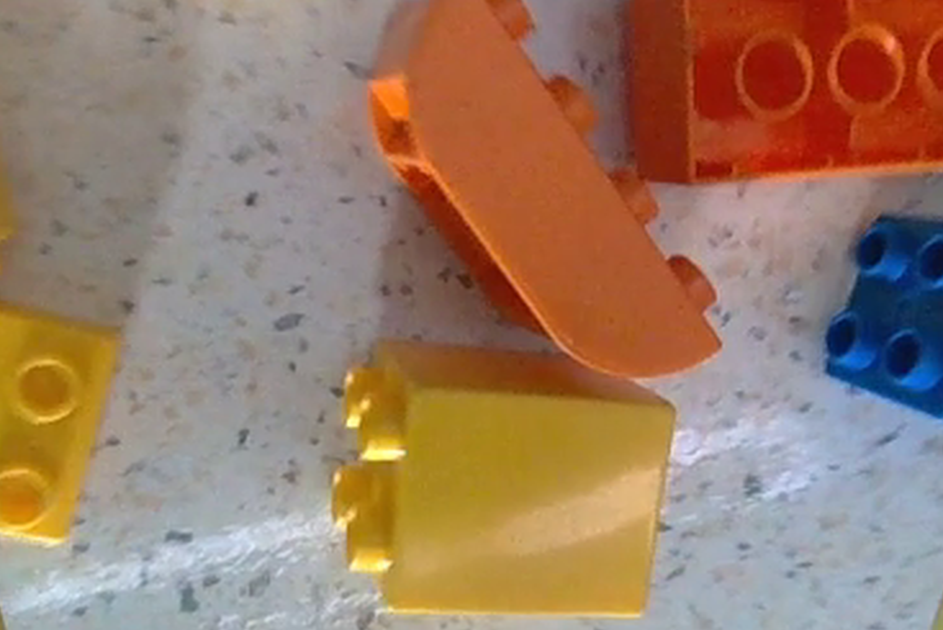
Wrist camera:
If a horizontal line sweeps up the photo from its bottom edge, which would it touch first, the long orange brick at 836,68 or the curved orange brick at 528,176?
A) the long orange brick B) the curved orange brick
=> B
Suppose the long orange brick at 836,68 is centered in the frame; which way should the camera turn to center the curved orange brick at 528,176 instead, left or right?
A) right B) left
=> B
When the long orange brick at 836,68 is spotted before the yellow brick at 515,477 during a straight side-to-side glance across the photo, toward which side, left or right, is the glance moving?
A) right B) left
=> B
